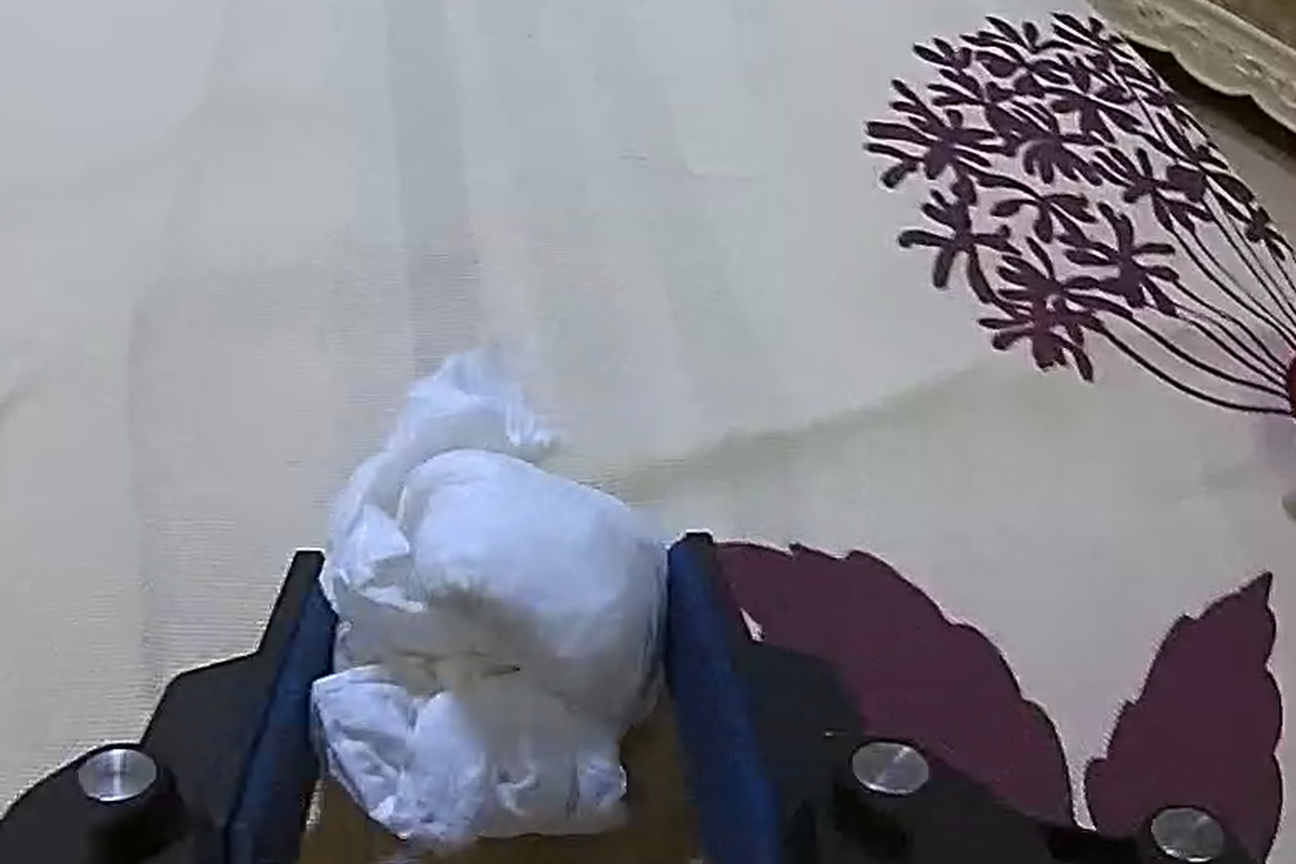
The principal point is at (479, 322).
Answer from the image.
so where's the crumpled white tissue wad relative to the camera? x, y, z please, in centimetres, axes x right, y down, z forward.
(-0.1, 3.1, 9.8)

